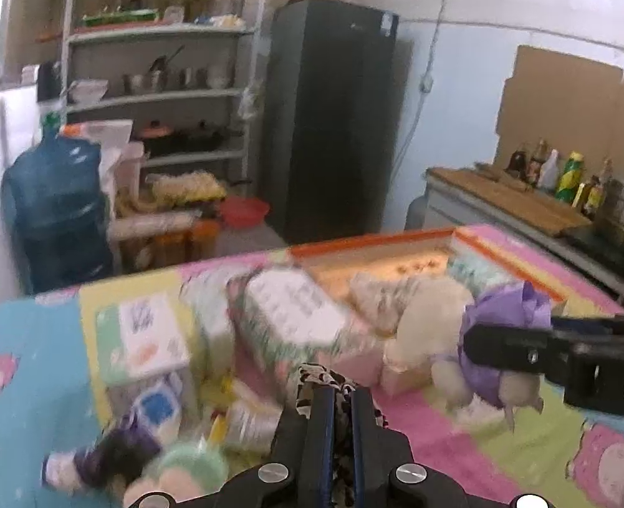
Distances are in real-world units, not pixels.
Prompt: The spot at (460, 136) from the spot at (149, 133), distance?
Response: 5.4ft

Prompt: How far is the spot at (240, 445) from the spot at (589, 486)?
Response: 0.9ft

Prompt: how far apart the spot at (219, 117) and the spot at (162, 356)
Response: 7.2ft

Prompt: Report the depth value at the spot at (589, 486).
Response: 0.7ft

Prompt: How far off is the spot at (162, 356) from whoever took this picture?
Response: 0.8ft

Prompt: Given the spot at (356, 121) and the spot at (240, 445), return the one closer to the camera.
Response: The spot at (240, 445)

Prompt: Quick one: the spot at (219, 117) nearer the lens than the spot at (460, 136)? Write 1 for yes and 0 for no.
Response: 0

